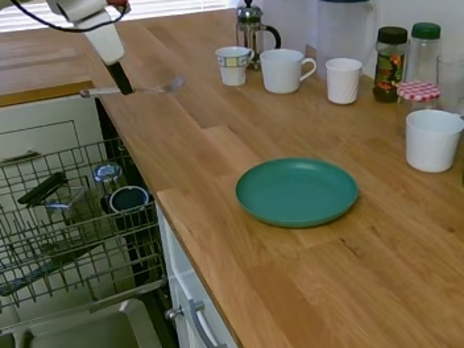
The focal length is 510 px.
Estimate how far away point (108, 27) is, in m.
0.797
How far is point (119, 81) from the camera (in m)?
0.932
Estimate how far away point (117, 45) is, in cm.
81.5
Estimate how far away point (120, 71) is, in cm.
92.2
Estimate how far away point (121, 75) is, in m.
0.929
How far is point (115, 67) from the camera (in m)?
0.911
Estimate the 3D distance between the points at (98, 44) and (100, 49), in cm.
0.9
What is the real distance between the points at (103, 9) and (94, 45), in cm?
5.7
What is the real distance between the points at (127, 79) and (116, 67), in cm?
3.3
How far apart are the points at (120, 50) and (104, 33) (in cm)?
3.5
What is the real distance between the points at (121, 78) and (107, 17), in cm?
15.4
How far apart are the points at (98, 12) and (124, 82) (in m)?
0.166
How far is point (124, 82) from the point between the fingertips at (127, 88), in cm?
2.3
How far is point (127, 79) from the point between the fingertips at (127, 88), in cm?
2.6
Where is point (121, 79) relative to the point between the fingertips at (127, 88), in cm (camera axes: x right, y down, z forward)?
0.0, -1.1, -2.8
